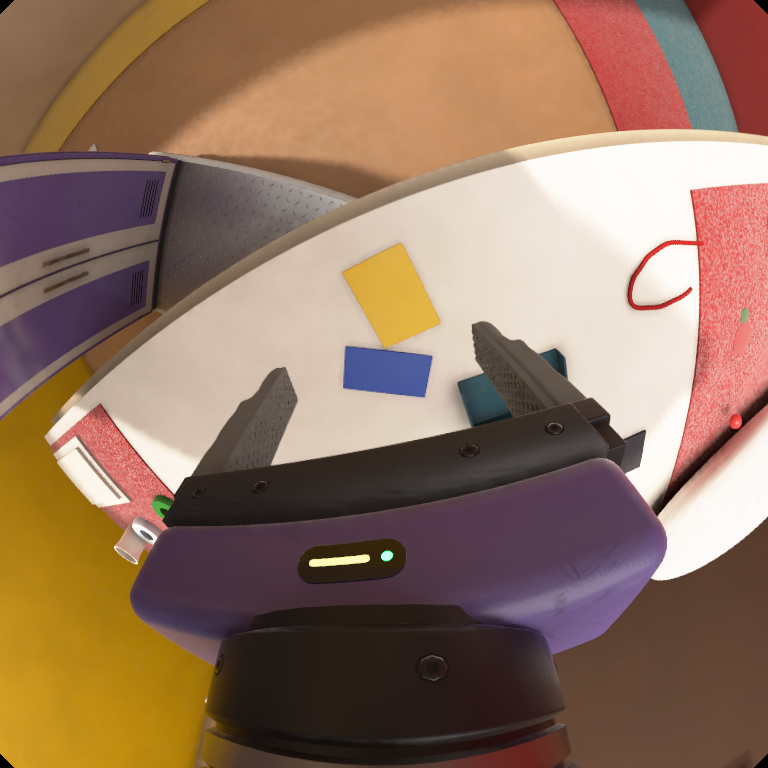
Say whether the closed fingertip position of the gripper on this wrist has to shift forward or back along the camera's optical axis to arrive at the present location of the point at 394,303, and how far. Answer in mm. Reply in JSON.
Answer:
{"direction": "forward", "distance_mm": 119}

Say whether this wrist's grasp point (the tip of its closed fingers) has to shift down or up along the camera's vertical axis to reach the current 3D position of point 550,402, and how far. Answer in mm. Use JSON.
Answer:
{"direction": "down", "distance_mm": 18}

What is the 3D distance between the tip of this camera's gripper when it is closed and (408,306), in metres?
0.138

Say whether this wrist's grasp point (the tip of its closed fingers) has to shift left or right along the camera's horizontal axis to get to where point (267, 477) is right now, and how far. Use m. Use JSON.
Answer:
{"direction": "left", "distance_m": 0.027}

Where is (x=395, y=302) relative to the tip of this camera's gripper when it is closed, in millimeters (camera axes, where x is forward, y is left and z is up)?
(118, -13, 67)

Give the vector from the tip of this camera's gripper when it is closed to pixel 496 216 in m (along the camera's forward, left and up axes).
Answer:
(0.072, -0.106, 0.143)

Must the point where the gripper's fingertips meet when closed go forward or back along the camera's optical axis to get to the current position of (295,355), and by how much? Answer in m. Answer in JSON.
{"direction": "forward", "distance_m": 0.155}

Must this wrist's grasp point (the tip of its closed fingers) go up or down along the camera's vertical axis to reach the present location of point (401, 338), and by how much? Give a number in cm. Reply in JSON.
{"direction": "up", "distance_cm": 3.4}

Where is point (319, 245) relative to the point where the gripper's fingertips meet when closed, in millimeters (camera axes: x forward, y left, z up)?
(95, 59, 119)

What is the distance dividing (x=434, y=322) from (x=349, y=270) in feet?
0.319

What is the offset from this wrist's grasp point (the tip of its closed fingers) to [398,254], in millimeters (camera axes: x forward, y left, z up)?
(95, -15, 107)

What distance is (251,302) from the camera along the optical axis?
0.311 metres

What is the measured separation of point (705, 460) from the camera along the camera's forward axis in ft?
1.324

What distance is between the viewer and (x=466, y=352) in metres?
0.329

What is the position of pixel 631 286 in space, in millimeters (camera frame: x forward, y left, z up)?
(270, -273, 108)

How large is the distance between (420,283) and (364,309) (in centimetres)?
6.0

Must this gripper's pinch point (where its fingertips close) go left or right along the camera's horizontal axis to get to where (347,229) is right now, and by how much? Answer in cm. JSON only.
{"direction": "left", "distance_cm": 3.2}

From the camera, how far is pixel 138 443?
0.435m

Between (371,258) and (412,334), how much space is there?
8.6 cm

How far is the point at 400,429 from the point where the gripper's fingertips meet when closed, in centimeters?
21.1
